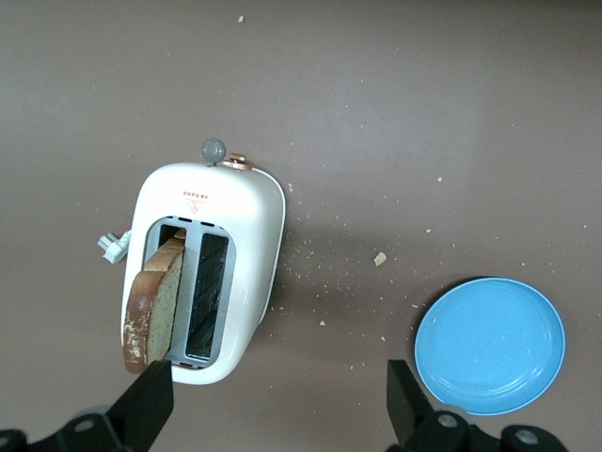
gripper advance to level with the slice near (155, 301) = 12.8 centimetres
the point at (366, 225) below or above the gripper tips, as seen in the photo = above
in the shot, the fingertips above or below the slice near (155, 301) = below
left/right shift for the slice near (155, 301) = left: 10.9 centimetres
